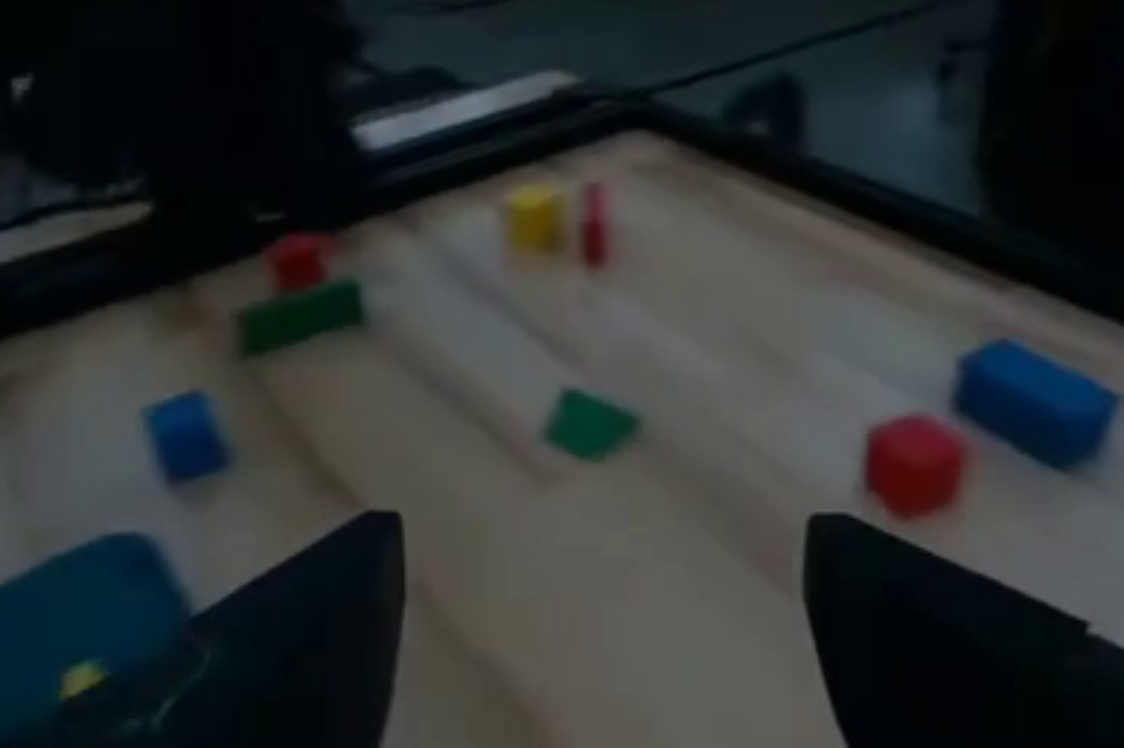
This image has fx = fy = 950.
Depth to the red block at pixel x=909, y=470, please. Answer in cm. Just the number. 39
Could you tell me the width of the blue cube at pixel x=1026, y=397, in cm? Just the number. 4
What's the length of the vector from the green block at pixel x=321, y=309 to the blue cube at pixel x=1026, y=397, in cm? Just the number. 37
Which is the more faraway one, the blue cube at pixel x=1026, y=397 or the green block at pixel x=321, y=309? green block
